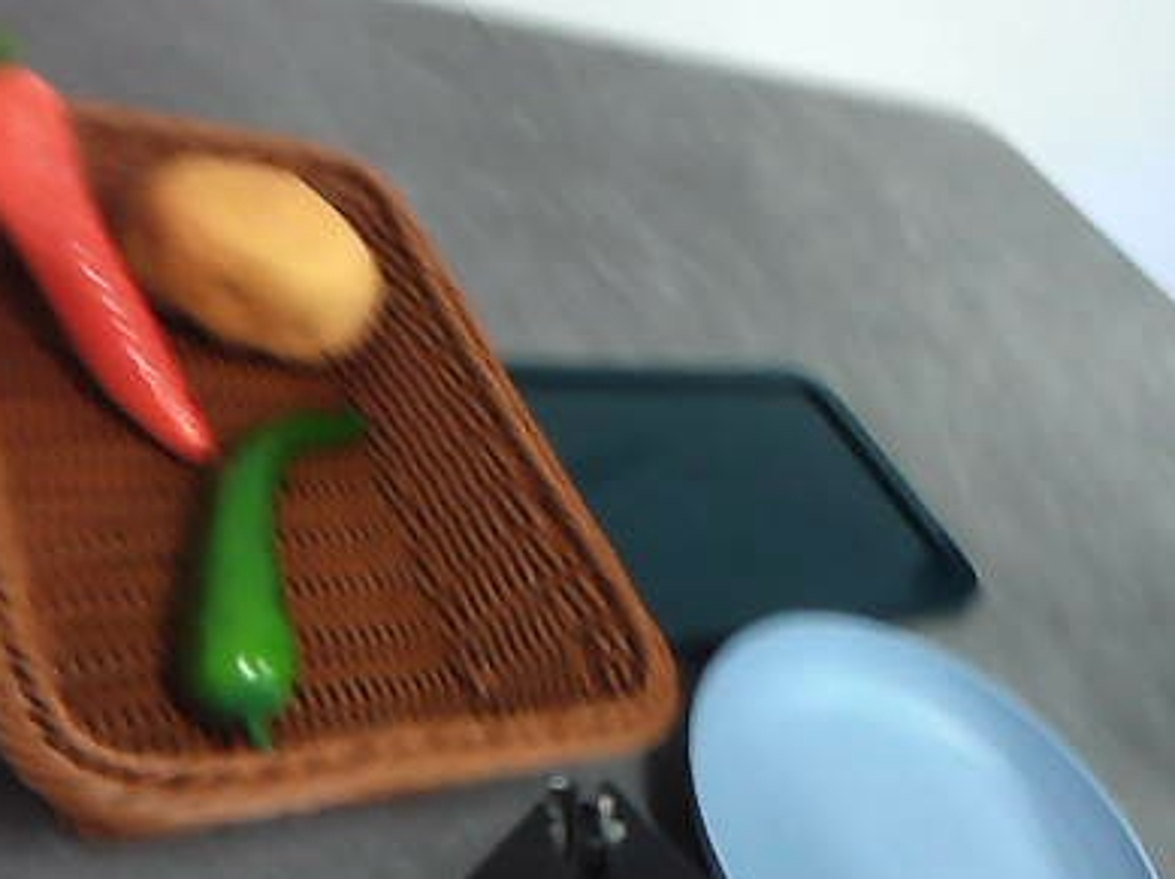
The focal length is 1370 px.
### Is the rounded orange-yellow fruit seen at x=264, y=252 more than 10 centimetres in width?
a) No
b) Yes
a)

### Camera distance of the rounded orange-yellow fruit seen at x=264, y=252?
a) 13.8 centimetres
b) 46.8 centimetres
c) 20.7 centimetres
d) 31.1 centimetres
b)

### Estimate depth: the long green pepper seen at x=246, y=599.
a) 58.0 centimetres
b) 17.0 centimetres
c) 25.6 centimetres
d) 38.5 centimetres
d)

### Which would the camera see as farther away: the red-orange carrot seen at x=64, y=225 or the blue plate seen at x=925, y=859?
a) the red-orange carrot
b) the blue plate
b)

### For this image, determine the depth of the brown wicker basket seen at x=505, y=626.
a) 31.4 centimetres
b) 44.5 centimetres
b)

